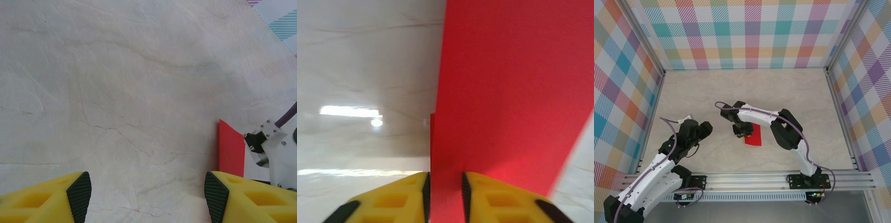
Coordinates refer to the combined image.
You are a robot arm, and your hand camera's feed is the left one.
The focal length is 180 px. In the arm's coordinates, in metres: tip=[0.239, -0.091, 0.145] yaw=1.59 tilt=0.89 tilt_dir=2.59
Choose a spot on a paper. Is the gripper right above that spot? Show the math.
Paper: at (230, 149)
Going straight down, the gripper lands at: (80, 170)
Error right in the picture ≈ 0.258 m
Error up in the picture ≈ 0.028 m
Picture right, in the arm's axes = (cos(yaw), sin(yaw)) = (cos(1.59), sin(1.59)) = (-0.019, 1.000)
Picture up, in the arm's axes = (-sin(yaw), cos(yaw)) = (-1.000, -0.019)
Move = error right · picture right + error up · picture up = 0.258 · (-0.019, 1.000) + 0.028 · (-1.000, -0.019) = (-0.033, 0.257) m
New position = tip + move = (0.239, -0.091) + (-0.033, 0.257) = (0.206, 0.166) m
Length of the move = √((-0.033)² + 0.257²) = 0.259 m
Lined up (within 0.02 m)? 0.259 ≥ 0.02, so no
